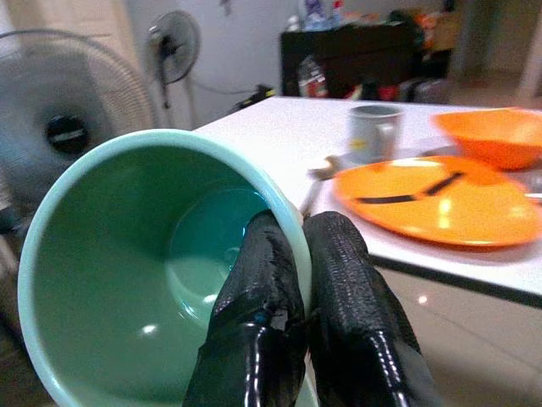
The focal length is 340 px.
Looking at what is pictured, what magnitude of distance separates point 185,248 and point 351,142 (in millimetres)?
436

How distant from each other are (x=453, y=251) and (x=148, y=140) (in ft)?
1.058

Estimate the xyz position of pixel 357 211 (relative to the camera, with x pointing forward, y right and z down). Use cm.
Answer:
(38.0, 9.6, 1.0)

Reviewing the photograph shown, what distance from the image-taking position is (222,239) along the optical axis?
13.7 cm

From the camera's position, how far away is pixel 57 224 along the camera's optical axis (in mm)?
87

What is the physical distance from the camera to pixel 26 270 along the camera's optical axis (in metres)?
0.084

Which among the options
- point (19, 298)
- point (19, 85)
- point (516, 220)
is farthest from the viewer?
point (19, 85)

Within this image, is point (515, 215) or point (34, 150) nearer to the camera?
point (515, 215)

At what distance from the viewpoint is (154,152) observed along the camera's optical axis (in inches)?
3.55

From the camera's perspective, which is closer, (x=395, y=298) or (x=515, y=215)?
(x=395, y=298)

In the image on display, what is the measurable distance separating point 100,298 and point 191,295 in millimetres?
39

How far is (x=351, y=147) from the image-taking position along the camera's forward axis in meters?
0.531

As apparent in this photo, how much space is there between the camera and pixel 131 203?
0.356ft

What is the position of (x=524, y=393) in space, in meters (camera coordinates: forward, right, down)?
(0.881, 0.645, 0.483)

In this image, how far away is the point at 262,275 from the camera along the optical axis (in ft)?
0.207

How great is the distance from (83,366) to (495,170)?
1.744ft

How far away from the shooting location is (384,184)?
447mm

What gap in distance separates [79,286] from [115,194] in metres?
0.027

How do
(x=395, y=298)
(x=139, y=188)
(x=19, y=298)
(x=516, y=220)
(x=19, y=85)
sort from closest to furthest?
(x=395, y=298), (x=19, y=298), (x=139, y=188), (x=516, y=220), (x=19, y=85)

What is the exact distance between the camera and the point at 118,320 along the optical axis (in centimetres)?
10.7

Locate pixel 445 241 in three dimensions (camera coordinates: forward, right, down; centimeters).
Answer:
(32.5, 16.6, 3.6)

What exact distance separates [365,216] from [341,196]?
0.046 meters

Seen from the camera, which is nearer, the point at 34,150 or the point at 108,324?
the point at 108,324
